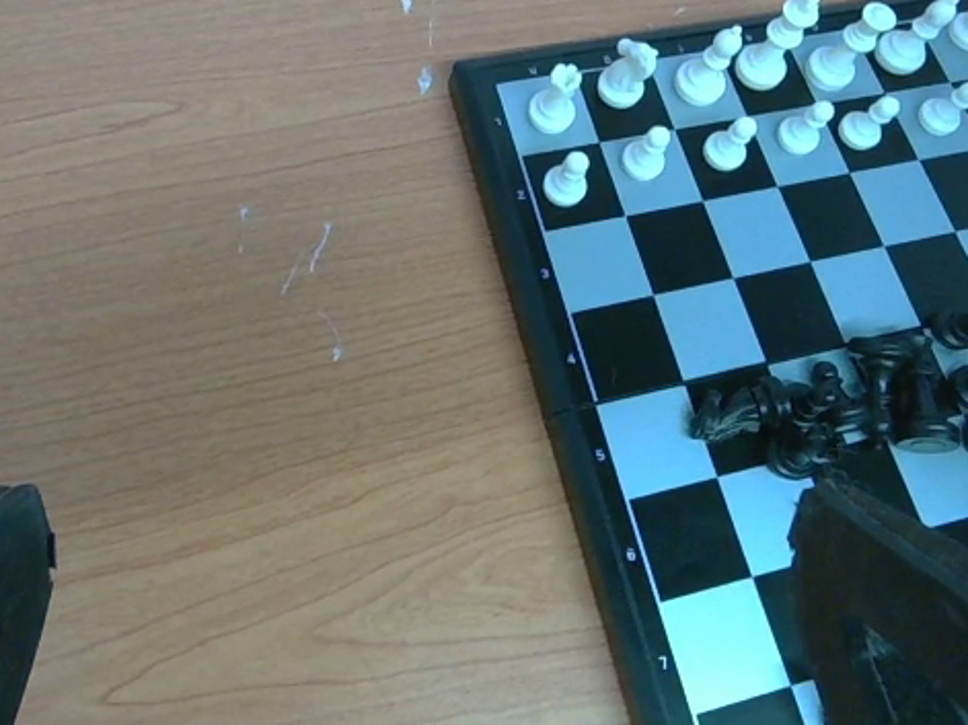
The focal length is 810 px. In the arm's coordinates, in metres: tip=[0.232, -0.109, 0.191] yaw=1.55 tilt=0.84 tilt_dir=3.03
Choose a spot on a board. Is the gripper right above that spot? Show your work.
Board: at (693, 282)
Where the gripper would land: (369, 571)
Offset right in the image: about 0.113 m
Offset up in the image: about 0.096 m
Image right, in the arm's axes = (cos(yaw), sin(yaw)) = (cos(1.55), sin(1.55)) = (0.021, 1.000)
Image up, in the arm's axes = (-sin(yaw), cos(yaw)) = (-1.000, 0.021)
Move = offset right * image right + offset up * image up = 0.113 * (0.021, 1.000) + 0.096 * (-1.000, 0.021) = (-0.094, 0.115) m
Target = tip + move = (0.232, -0.109) + (-0.094, 0.115) = (0.138, 0.006) m
Distance to move = sqrt((-0.094)^2 + 0.115^2) = 0.149 m
Lined up (within 0.02 m)? 0.149 >= 0.02, so no
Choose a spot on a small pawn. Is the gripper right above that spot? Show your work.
Small pawn: at (862, 128)
Where the gripper would land: (369, 571)
Offset right in the image: about 0.188 m
Offset up in the image: about 0.159 m
Image right, in the arm's axes = (cos(yaw), sin(yaw)) = (cos(1.55), sin(1.55)) = (0.021, 1.000)
Image up, in the arm's axes = (-sin(yaw), cos(yaw)) = (-1.000, 0.021)
Move = offset right * image right + offset up * image up = 0.188 * (0.021, 1.000) + 0.159 * (-1.000, 0.021) = (-0.155, 0.191) m
Target = tip + move = (0.232, -0.109) + (-0.155, 0.191) = (0.077, 0.082) m
Distance to move = sqrt((-0.155)^2 + 0.191^2) = 0.246 m
Lined up (within 0.02 m)? 0.246 >= 0.02, so no
